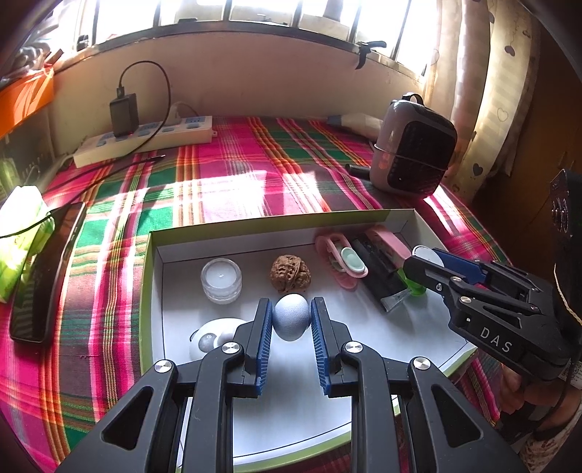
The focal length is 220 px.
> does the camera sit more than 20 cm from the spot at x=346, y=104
Yes.
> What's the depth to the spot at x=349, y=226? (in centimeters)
18.9 cm.
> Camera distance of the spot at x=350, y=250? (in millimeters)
167 mm.
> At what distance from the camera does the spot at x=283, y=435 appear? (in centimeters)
9.4 cm.
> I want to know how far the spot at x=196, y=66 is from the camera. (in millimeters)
290 mm.
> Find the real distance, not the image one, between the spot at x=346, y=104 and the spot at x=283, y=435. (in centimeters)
58.6 cm.
